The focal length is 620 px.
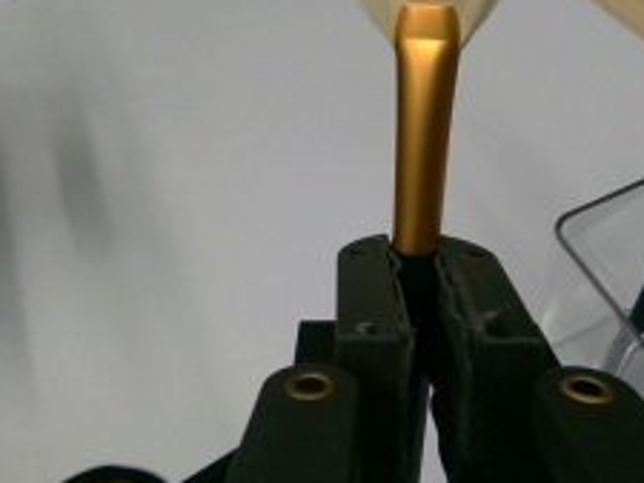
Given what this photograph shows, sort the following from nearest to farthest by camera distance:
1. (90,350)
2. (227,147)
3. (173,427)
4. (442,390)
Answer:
(442,390) → (173,427) → (90,350) → (227,147)

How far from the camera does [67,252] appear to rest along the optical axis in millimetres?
346

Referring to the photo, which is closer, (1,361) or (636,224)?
(636,224)

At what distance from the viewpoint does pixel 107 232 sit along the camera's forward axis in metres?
0.348

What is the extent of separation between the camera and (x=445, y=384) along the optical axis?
0.085 m

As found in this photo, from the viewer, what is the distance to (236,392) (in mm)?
280

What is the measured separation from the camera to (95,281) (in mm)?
330

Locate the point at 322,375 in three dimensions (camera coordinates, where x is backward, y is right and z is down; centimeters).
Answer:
(-7.2, 0.0, 1.6)

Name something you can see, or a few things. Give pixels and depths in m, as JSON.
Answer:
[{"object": "gold ferrule", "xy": [425, 112], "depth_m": 0.088}]

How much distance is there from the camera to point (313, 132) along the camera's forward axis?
36.3cm

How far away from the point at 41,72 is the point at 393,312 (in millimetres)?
434

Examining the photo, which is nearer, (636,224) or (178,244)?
(636,224)

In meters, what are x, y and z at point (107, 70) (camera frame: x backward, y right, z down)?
(-0.431, -0.146, -0.118)

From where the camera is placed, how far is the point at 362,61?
39.1 cm

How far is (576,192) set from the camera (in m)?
0.307

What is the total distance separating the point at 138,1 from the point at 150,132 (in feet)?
0.473

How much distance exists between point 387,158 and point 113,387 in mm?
182

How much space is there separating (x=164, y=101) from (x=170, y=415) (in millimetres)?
210
